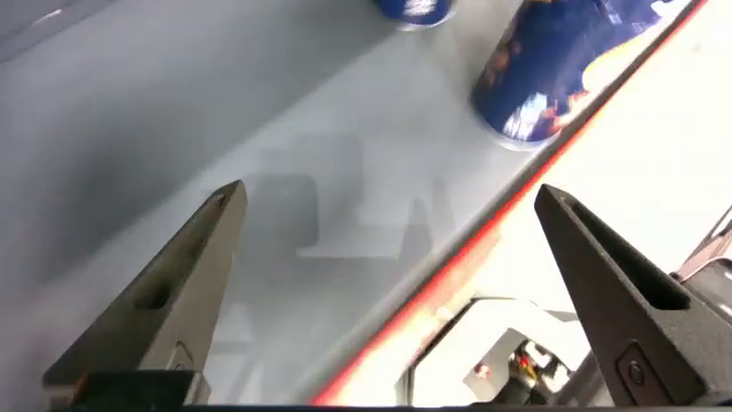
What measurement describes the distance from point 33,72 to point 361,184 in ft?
0.764

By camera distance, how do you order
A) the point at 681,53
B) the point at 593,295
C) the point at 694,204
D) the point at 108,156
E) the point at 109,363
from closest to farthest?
the point at 109,363 < the point at 593,295 < the point at 108,156 < the point at 681,53 < the point at 694,204

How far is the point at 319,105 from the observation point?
0.830 ft

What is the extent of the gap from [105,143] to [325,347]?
0.188 m

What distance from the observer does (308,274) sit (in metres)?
0.216

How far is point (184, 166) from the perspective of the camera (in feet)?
0.769

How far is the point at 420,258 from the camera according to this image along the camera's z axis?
0.222m

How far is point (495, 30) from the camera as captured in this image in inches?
11.03

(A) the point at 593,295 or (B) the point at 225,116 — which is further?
(B) the point at 225,116

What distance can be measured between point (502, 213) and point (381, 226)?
3.05 inches

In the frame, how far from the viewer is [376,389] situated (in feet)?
0.688

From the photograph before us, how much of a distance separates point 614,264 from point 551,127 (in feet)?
0.562

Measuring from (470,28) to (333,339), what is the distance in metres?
0.242

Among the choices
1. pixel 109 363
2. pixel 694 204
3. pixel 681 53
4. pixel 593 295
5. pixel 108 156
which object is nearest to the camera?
pixel 109 363

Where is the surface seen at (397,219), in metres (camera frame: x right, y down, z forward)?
(0.020, 0.003, 0.230)

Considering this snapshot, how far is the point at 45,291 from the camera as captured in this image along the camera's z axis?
206mm

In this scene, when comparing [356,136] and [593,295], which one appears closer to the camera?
[593,295]

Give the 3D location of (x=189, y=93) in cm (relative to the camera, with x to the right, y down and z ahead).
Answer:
(-11.8, -8.2, 25.1)

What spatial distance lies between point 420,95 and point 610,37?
4.60 inches

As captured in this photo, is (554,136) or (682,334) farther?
(554,136)

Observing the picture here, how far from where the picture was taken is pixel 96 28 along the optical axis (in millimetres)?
264

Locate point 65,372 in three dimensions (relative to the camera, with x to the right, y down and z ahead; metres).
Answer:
(-0.051, 0.027, 0.064)

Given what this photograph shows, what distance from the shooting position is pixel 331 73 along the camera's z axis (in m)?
0.262
